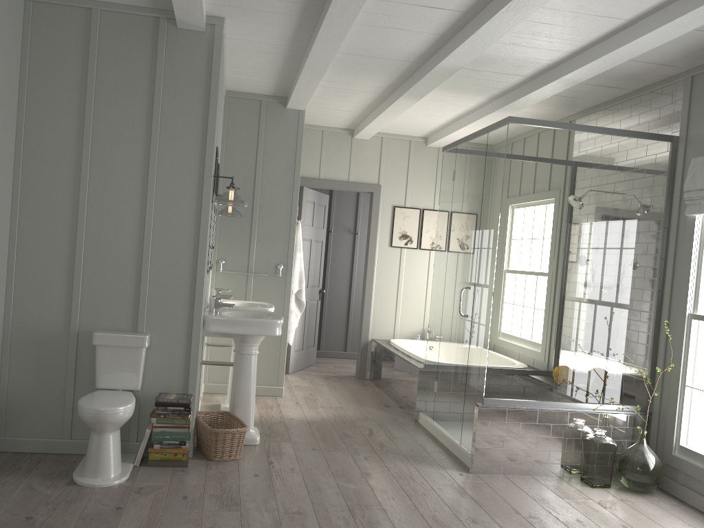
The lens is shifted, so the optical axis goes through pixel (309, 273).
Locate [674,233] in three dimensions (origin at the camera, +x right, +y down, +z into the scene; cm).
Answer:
(244, -27, 406)

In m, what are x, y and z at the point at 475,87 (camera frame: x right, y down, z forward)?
(1.32, -1.48, 4.82)

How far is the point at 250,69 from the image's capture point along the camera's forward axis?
4.82 meters

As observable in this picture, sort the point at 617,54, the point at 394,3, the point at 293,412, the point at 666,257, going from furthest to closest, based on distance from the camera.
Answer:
the point at 293,412 → the point at 666,257 → the point at 617,54 → the point at 394,3

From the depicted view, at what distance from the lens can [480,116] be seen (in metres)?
5.43

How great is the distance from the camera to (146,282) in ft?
12.4

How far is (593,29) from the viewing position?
3.51m

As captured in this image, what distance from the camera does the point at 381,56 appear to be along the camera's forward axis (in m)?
4.27

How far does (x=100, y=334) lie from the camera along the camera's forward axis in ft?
12.0

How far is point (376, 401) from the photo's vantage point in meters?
5.83

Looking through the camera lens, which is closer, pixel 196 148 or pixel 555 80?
pixel 196 148

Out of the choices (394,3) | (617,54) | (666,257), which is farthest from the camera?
(666,257)

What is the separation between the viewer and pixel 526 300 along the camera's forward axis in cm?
405

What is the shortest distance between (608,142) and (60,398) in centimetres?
393

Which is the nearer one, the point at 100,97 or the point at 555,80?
the point at 100,97

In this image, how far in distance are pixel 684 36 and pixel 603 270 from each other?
4.88ft

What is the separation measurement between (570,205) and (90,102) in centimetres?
315

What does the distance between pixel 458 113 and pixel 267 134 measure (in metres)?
1.81

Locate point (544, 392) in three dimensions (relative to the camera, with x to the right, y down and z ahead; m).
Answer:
(1.58, 0.80, 4.09)

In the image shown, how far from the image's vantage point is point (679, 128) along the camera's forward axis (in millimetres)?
4101

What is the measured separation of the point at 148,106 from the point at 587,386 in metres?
3.42

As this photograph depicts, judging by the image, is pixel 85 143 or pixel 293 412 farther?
pixel 293 412

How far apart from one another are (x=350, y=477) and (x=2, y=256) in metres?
2.48
